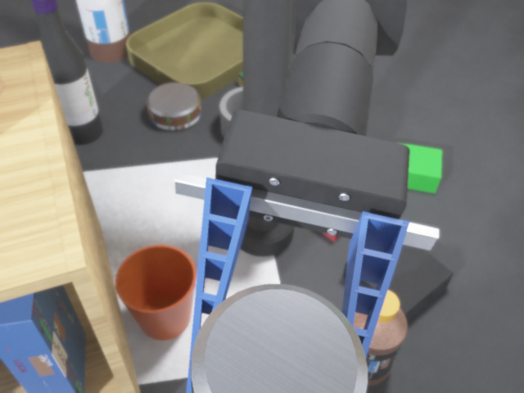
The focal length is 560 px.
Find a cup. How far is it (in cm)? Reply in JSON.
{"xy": [158, 289], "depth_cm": 67.2}
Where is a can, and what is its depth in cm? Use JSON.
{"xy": [173, 106], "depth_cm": 87.0}
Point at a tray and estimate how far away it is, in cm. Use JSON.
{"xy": [191, 48], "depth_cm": 102.9}
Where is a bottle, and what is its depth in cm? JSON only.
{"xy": [68, 74], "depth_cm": 76.6}
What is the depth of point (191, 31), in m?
1.07
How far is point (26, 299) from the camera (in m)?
0.46
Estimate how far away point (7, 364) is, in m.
0.49
